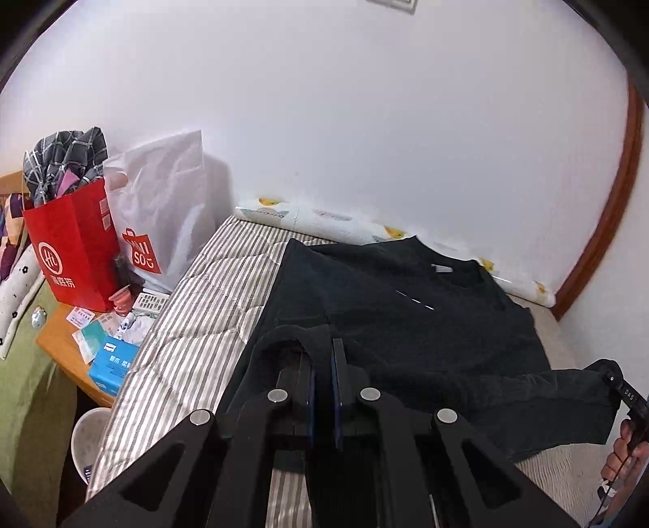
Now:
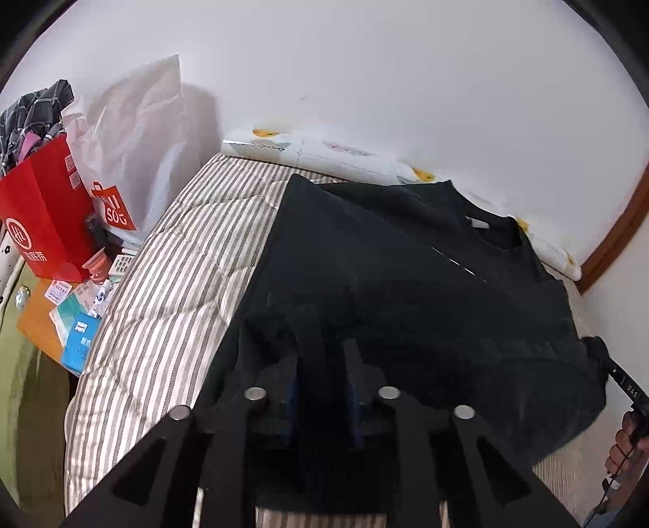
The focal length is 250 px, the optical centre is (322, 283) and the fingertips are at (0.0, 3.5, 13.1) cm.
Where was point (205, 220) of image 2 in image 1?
[226, 270]
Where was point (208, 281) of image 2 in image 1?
[230, 314]
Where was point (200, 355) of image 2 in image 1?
[225, 362]
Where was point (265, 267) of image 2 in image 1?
[272, 305]
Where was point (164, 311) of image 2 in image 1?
[198, 333]
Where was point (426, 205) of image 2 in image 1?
[394, 257]
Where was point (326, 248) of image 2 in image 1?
[314, 292]
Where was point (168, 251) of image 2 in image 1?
[200, 291]
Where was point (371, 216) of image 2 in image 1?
[349, 269]
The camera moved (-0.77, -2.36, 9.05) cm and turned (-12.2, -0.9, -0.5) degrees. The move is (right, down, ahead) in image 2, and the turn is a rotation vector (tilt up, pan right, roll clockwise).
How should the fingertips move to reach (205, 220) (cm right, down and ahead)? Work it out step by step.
Match in image 1: (226, 270)
Lens distortion: too large to triangulate
Depth ~ 24.0 cm
Right of the camera ~ -12.4 cm
Down from the camera ~ -6.7 cm
Offset = (right, down, depth) - fingertips = (-12.4, -6.7, 24.0) - (0.0, 3.5, 13.1) = (-12.4, -10.2, 10.9) cm
Is that point where the fingertips would close? no
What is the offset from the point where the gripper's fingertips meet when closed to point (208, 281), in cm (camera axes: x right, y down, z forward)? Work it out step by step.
Match in image 1: (230, 314)
Lens distortion: too large to triangulate
Depth ~ 20.0 cm
Right of the camera ~ -9.8 cm
Down from the camera ~ -0.2 cm
Offset = (right, down, depth) - fingertips = (-9.8, -0.2, 20.0) - (0.0, 3.5, 13.1) = (-9.8, -3.7, 6.9) cm
Is that point where the fingertips would close? no
